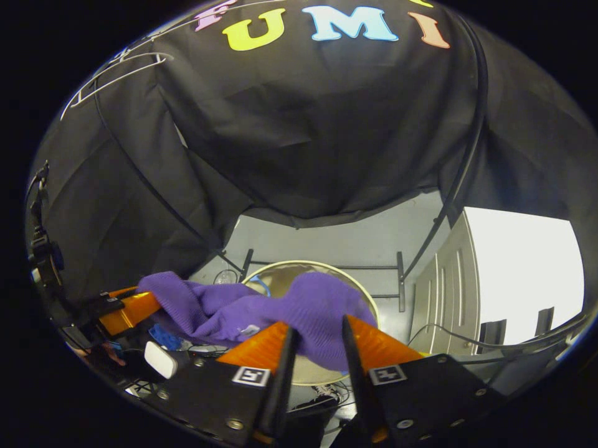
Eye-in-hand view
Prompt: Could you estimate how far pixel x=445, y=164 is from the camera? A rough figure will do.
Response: 63 cm

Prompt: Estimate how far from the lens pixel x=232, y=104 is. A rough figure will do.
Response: 62 cm

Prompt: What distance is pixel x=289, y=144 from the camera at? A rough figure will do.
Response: 69 cm

